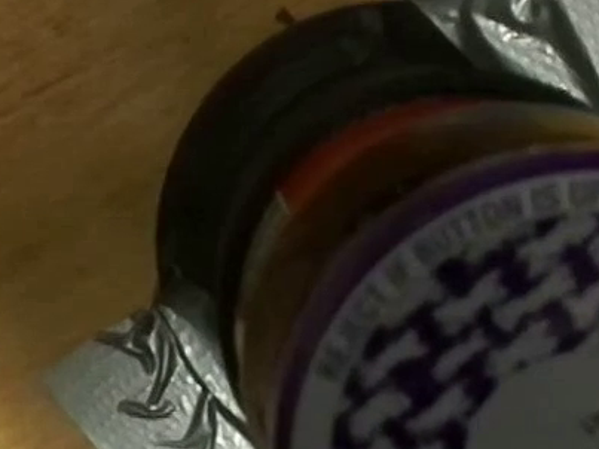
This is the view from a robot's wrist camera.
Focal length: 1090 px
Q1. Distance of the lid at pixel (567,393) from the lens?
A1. Around 12.0 centimeters.

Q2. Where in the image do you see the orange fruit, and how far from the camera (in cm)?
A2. The camera can't see the orange fruit from here.

